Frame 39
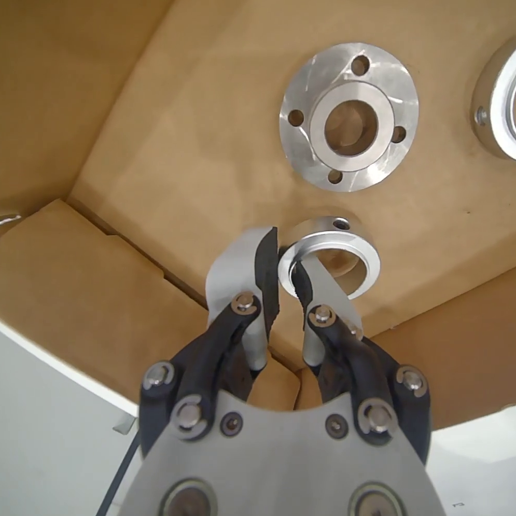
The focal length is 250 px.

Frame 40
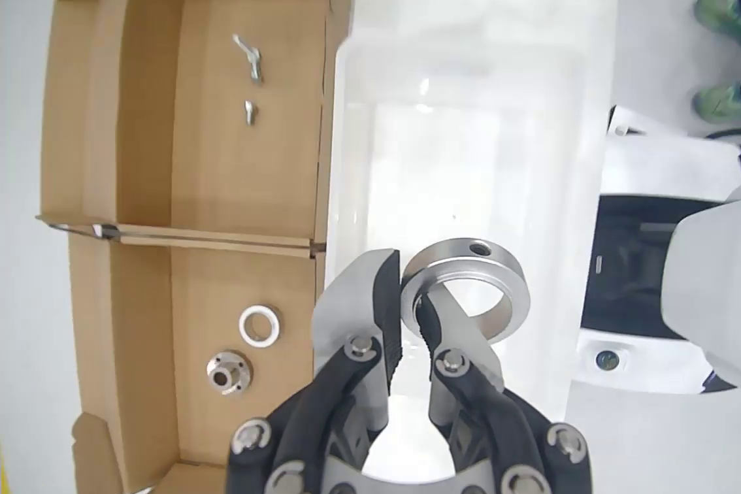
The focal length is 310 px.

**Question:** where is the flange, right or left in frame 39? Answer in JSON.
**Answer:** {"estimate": "right"}

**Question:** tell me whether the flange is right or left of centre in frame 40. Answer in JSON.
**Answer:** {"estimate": "left"}

